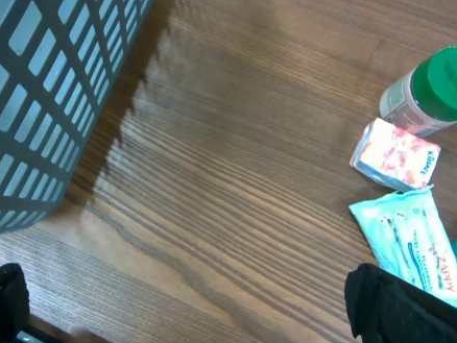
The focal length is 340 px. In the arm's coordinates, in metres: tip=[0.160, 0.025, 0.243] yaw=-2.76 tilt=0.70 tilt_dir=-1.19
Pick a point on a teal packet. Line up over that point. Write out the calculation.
Teal packet: at (398, 219)
Spot straight below the gripper: (189, 257)
Offset right in the picture ≈ 0.204 m
Offset up in the picture ≈ 0.038 m
Picture right, in the arm's axes = (cos(yaw), sin(yaw)) = (cos(-2.76), sin(-2.76)) = (-0.928, -0.372)
Picture up, in the arm's axes = (-sin(yaw), cos(yaw)) = (0.372, -0.928)
Move = offset right * picture right + offset up * picture up = 0.204 * (-0.928, -0.372) + 0.038 * (0.372, -0.928) = (-0.175, -0.111) m
Target = tip + move = (0.160, 0.025) + (-0.175, -0.111) = (-0.015, -0.086) m
Distance to move = sqrt((-0.175)^2 + (-0.111)^2) = 0.207 m
Lined up before moving (within 0.02 m)? 0.207 >= 0.02, so no
